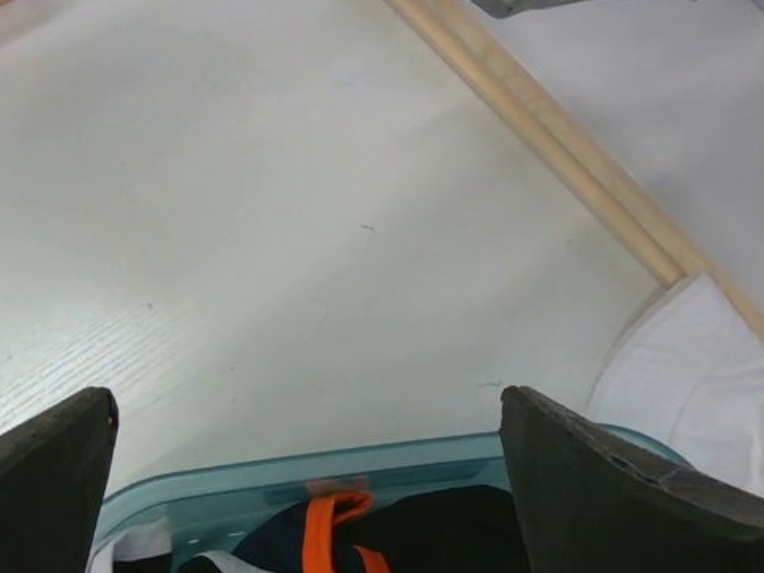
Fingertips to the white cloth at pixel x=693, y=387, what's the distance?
roughly 382 millimetres

